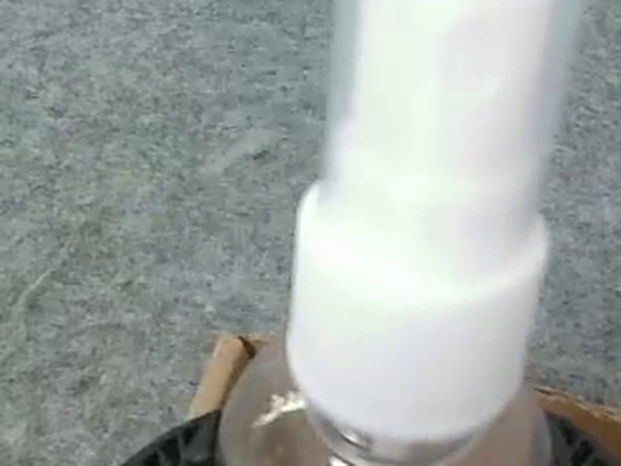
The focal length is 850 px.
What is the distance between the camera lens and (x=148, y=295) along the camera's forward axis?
0.241 meters

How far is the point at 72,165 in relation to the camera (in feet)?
0.899

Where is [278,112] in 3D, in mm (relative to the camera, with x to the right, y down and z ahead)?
(-10, -40, 283)

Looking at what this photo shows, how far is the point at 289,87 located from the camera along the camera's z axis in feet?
0.950

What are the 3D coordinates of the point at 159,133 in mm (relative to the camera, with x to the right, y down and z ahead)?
(-49, -32, 280)

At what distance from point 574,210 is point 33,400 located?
163mm

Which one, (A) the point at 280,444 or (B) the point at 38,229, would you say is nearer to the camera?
(A) the point at 280,444

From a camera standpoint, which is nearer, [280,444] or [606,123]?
[280,444]

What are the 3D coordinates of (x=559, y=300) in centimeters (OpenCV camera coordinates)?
(7.0, 1.9, 23.6)

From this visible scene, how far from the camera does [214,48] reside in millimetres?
304

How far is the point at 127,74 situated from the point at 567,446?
225 millimetres

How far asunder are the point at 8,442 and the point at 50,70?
14.1 cm

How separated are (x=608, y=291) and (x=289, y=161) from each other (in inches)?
4.09

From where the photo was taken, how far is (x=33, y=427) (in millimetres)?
215

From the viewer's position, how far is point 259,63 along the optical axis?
0.298 metres

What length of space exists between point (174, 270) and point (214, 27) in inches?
4.21

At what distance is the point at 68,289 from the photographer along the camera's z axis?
0.244m

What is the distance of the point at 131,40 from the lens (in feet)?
1.016

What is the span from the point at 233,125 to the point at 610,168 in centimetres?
12.1

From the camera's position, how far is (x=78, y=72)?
301mm

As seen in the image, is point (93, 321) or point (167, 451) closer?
point (167, 451)
